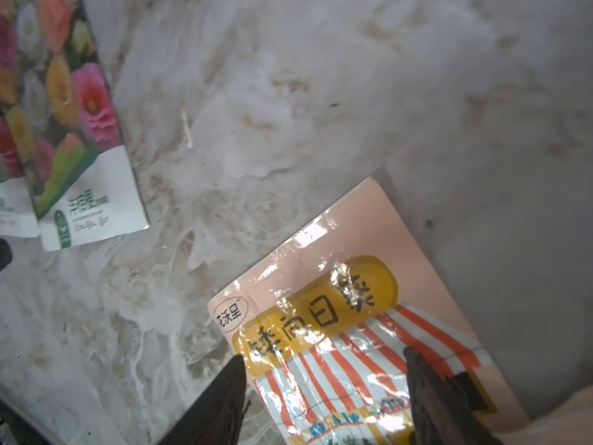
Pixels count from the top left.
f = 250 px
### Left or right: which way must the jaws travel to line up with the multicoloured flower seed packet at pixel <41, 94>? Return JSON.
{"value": "left"}

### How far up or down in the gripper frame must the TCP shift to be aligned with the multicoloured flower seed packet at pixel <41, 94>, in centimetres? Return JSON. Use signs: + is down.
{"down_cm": -8.5}

